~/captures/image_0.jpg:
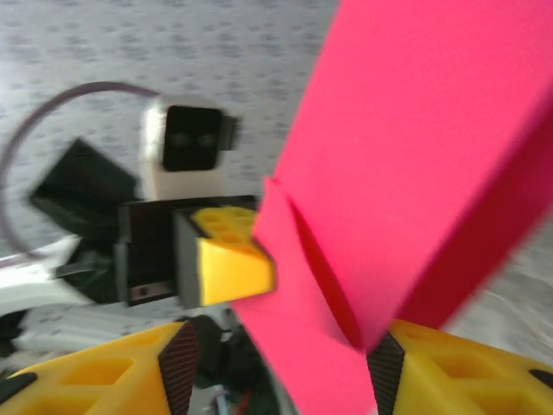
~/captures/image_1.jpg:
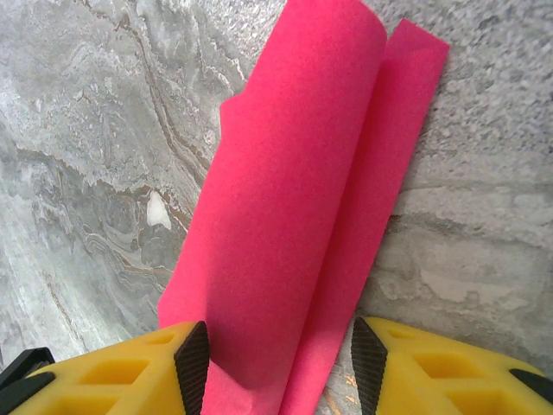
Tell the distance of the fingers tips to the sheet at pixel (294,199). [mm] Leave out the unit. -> 42
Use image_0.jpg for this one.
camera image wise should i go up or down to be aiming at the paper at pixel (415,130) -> up
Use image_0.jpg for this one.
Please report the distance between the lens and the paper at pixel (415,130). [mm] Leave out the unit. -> 77
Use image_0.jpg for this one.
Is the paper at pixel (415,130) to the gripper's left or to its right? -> right
